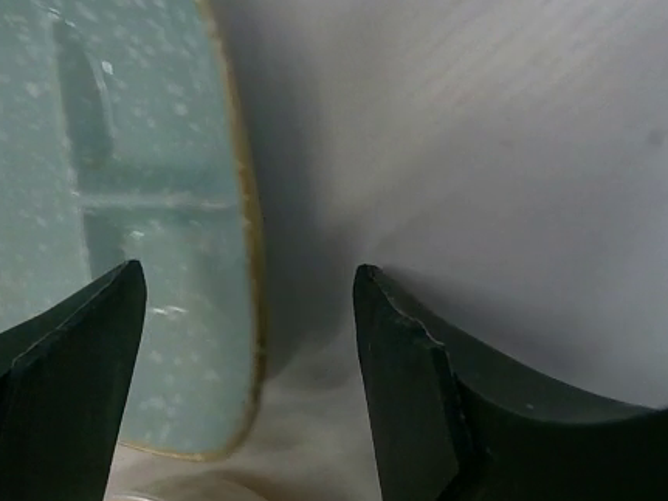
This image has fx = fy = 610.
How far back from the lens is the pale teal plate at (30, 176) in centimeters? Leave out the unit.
19.3
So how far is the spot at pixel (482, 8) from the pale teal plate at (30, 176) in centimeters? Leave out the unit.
15.1
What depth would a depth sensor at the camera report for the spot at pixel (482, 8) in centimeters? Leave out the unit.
12.2
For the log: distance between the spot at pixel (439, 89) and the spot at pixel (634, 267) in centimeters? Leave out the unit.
5.2
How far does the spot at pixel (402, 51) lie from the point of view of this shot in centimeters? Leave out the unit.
13.1
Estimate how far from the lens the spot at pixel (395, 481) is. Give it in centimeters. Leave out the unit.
11.3
